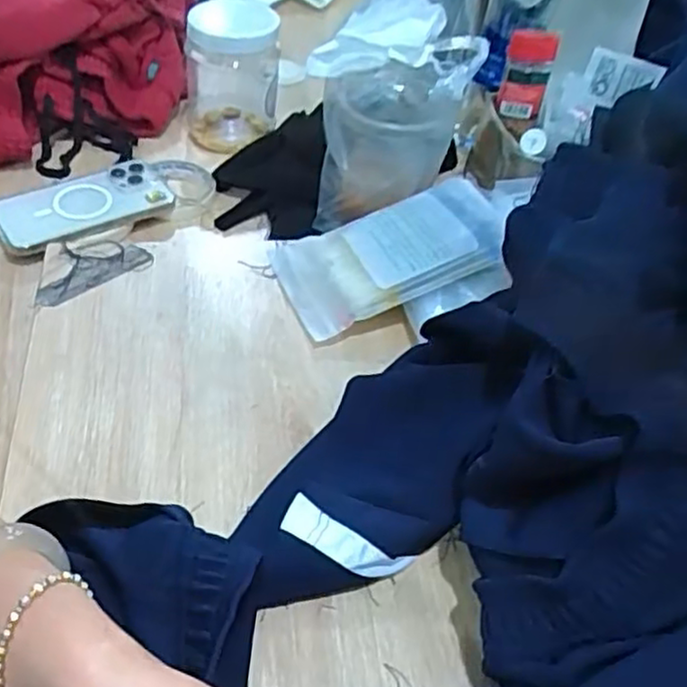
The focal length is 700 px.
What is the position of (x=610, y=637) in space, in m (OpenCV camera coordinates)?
(0.122, 0.136, 0.330)

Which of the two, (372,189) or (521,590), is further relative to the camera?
(372,189)

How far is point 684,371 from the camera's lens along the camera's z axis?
346 millimetres

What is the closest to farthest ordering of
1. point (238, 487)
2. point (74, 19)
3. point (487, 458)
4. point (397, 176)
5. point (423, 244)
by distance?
point (487, 458) → point (238, 487) → point (423, 244) → point (397, 176) → point (74, 19)

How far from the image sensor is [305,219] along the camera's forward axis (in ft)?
2.280

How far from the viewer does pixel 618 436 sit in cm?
34.9

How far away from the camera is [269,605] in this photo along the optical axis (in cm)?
38.1

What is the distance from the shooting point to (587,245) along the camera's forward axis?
0.389 metres

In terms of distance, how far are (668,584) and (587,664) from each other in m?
0.052

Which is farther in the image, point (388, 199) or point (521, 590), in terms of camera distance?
point (388, 199)

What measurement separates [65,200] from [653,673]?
1.921 ft

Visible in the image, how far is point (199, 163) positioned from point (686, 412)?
1.794 ft

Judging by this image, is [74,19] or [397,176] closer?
[397,176]

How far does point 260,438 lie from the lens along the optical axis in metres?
0.461

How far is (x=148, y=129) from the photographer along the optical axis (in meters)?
0.762

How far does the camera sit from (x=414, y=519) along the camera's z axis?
40.6cm

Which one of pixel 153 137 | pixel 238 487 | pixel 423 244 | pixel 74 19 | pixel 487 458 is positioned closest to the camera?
pixel 487 458

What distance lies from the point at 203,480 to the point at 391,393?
0.434 feet

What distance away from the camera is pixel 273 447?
45.5 centimetres

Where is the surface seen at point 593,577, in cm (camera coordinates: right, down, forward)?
(11.5, 11.0, 33.5)

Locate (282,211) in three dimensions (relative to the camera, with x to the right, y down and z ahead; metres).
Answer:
(-0.061, -0.127, 0.695)

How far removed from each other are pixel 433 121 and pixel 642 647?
0.406 meters

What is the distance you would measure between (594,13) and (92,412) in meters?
0.631
